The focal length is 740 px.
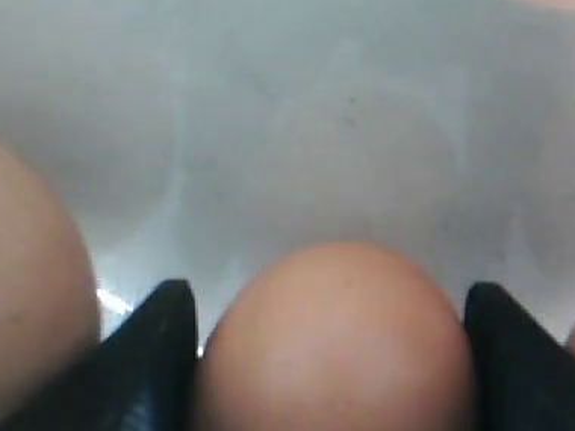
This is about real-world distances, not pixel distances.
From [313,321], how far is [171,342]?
0.023 metres

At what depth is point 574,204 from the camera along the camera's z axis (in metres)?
0.110

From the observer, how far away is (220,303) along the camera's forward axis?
13.5cm

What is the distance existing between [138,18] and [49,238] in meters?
0.031

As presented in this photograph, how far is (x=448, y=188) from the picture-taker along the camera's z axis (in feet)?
0.364

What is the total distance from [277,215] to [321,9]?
3.7 cm

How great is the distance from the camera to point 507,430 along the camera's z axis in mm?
97

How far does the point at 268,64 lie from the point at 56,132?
35mm

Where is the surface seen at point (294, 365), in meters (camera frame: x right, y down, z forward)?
(0.001, 0.017, 0.089)

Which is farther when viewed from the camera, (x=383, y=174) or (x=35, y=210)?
(x=383, y=174)

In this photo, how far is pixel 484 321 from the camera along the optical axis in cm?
10.5

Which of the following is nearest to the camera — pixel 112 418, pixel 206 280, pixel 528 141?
pixel 112 418

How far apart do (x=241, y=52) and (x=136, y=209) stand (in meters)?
0.035

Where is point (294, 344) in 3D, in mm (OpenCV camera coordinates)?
(1, 15, 90)

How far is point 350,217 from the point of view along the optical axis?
0.386ft

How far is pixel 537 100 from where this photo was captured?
3.90 inches

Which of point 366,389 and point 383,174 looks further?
point 383,174

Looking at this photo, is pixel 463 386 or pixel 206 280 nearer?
pixel 463 386

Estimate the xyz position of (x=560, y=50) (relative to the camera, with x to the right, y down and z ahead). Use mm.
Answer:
(36, -21, 94)

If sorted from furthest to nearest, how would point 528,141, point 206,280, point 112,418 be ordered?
point 206,280 → point 528,141 → point 112,418

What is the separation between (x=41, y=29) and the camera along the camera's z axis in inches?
4.05

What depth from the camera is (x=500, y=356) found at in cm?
9.8

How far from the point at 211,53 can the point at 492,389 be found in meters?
0.059
